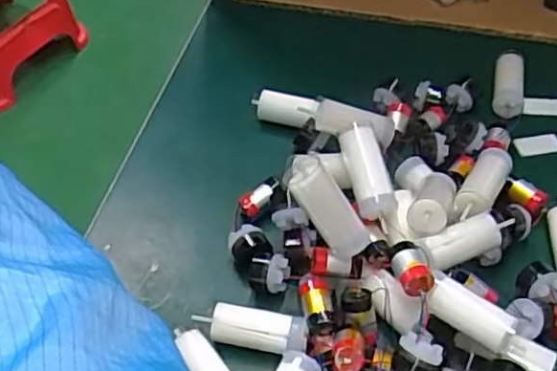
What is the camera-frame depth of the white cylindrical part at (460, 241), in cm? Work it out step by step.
Edge pixels: (426, 257), (514, 219)
True span parallel to the image plane ≈ 5.1 cm
Span in the image = √((514 - 426)² + (257 - 219)²) = 96 px
Focal length ≈ 660 px
Distance from the camera = focal length · true span / span in the image = 660 · 5.1 / 96 = 35.1 cm
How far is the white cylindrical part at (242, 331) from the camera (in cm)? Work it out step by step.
Edge pixels: (191, 316), (307, 339)
True span parallel to the image plane ≈ 6.0 cm
Span in the image = √((307 - 191)² + (339 - 316)²) = 118 px
Distance from the camera = focal length · true span / span in the image = 660 · 6.0 / 118 = 33.6 cm
